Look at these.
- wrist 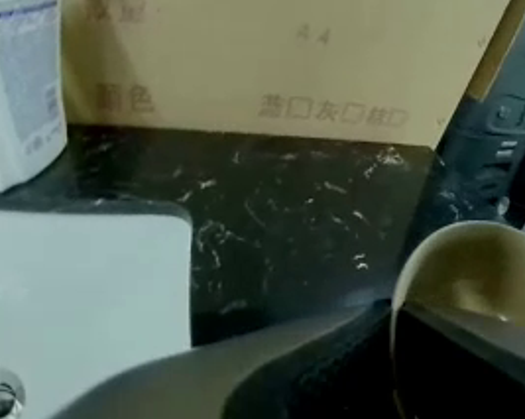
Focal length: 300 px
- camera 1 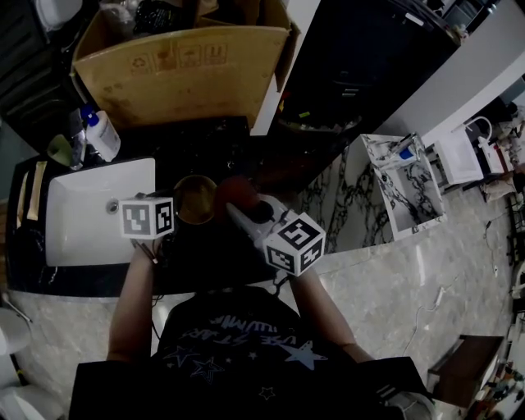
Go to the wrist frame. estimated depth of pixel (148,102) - 32 cm
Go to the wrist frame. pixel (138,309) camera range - 18 cm
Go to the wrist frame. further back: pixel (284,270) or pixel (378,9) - pixel (378,9)
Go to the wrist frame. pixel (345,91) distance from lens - 33 cm
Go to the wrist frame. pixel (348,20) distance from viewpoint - 27 cm
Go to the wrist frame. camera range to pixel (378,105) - 35 cm
